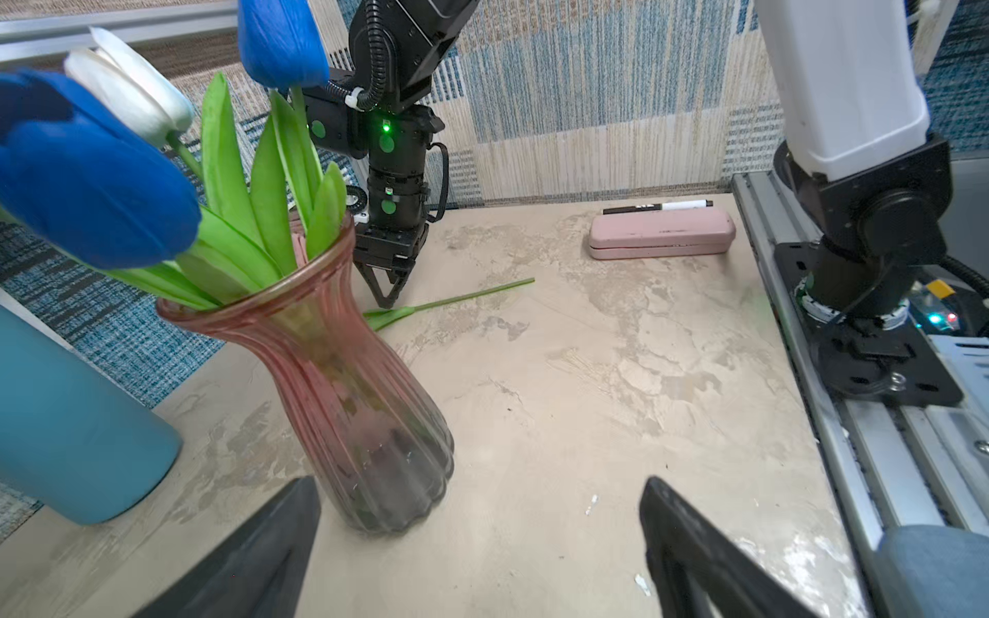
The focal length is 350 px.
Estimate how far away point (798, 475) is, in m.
0.237
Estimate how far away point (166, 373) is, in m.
0.516
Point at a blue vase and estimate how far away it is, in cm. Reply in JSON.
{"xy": [87, 449], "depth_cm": 31.6}
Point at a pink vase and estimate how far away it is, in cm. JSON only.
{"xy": [369, 426], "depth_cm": 22.0}
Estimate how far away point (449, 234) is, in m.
0.650
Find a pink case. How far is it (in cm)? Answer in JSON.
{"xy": [698, 230], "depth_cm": 42.3}
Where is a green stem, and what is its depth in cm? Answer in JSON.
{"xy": [173, 140], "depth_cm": 16.8}
